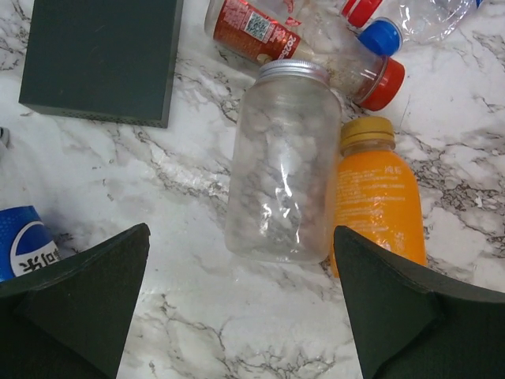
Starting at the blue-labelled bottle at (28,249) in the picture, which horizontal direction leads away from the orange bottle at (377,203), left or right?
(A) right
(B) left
(B) left

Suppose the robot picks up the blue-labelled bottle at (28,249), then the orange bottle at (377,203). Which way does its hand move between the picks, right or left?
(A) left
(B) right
(B) right

